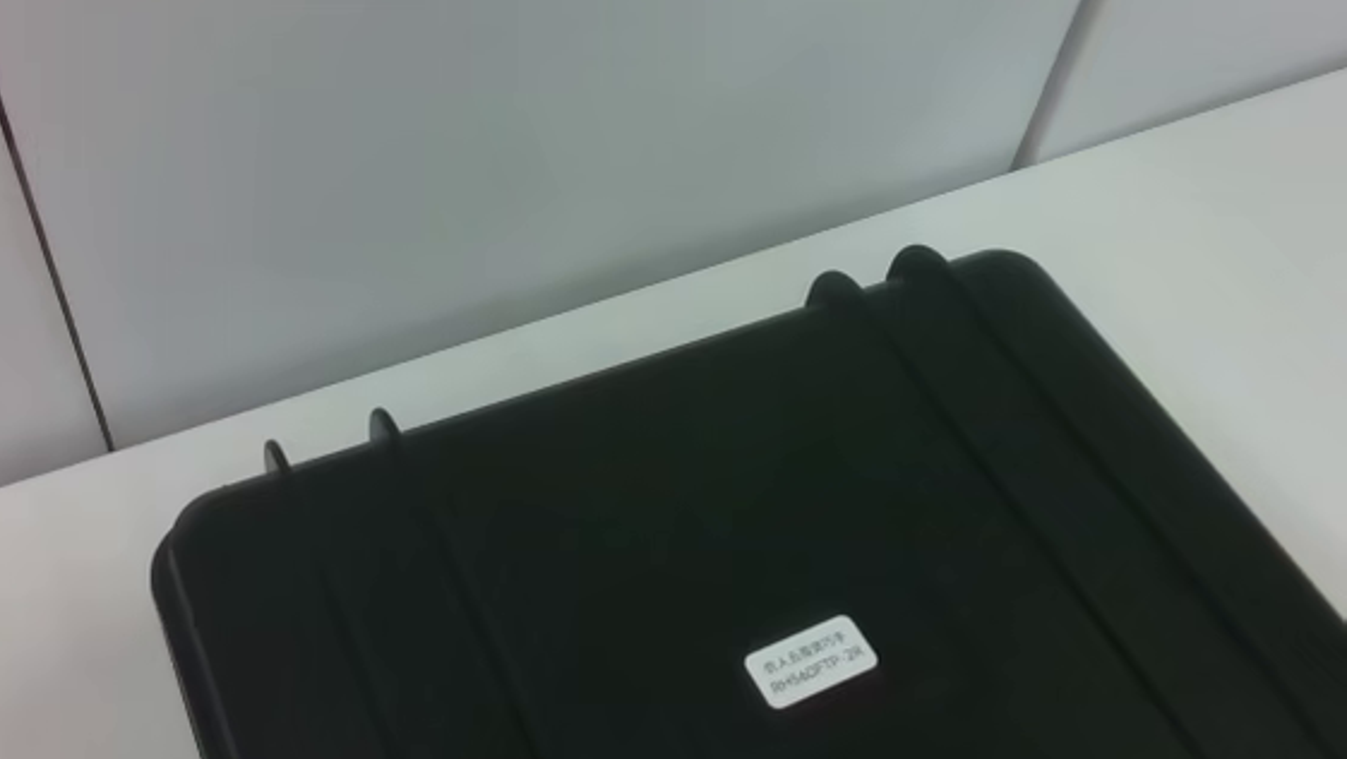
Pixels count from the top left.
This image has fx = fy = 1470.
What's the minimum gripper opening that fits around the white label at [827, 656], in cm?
I'd put it at 1.4 centimeters.
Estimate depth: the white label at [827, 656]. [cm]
Around 34.6 centimeters.
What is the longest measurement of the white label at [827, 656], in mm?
I'd guess 29 millimeters.
